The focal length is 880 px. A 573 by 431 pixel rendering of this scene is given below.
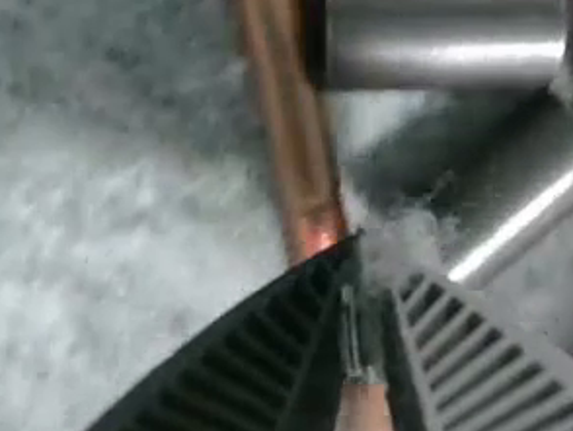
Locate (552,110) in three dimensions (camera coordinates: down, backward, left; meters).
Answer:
(-0.016, -0.128, -0.040)

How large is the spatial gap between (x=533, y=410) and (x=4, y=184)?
87 millimetres

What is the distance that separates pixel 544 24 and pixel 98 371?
8.9cm

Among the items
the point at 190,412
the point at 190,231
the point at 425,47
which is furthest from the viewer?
the point at 190,231

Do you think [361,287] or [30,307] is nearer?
[361,287]

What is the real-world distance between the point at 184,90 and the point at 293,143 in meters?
0.019

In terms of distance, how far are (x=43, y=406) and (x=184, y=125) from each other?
51 mm

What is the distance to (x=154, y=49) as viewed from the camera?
13.5 centimetres

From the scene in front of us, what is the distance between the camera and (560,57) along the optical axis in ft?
0.406

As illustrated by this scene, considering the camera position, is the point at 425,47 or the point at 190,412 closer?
the point at 190,412

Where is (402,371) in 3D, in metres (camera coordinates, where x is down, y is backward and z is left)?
(0.019, -0.108, -0.014)

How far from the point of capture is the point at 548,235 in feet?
0.482

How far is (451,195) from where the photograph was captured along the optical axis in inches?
5.24

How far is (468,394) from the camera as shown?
0.097m

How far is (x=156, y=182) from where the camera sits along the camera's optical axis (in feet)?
0.464

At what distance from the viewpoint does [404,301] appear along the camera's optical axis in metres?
0.116

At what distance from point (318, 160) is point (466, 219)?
2.4cm

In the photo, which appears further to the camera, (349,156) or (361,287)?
(349,156)

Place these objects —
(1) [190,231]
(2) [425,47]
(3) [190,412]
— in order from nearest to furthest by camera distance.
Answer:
(3) [190,412], (2) [425,47], (1) [190,231]

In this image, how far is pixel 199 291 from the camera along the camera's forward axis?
14.7cm

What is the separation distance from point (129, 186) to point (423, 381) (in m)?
0.062

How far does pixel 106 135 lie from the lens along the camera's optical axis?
0.139 m

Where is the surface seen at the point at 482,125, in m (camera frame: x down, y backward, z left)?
(-0.014, -0.140, -0.032)
